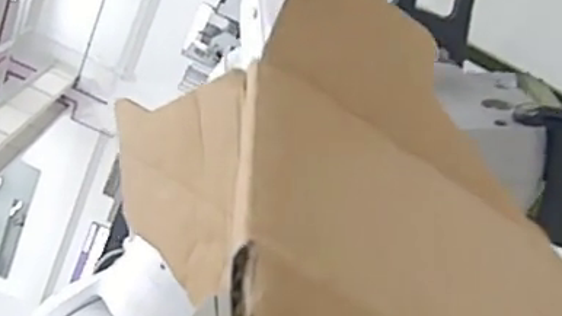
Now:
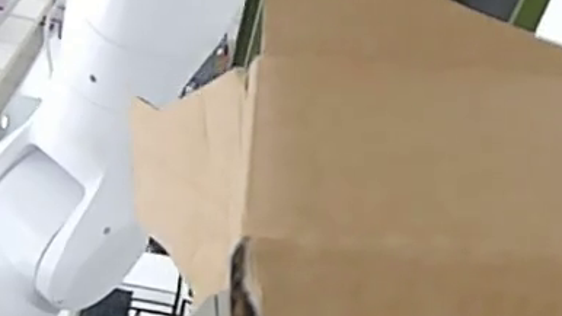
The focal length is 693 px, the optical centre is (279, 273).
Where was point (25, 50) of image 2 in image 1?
[36, 121]
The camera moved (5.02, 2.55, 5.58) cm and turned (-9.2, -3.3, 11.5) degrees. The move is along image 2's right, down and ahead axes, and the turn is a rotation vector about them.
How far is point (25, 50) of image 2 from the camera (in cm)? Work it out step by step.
Same point in image 1: (36, 121)
Lens distortion: small
With the camera's turn undone = (36, 121) rotated by (9.2, 3.3, -11.5) degrees = (33, 54)
Shift in x = 33 - 25 = 8 px, too small to triangulate
Estimated depth ≈ 599.9 cm
